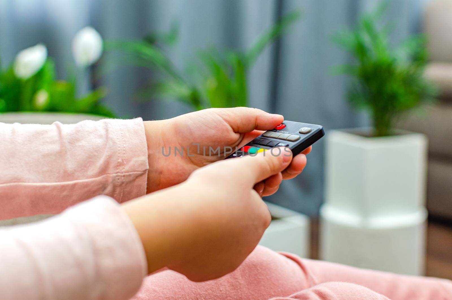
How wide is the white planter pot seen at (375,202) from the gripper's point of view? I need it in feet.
1.0 feet.
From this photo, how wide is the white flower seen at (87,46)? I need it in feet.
0.3 feet.
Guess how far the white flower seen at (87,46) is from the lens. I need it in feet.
6.3 feet.
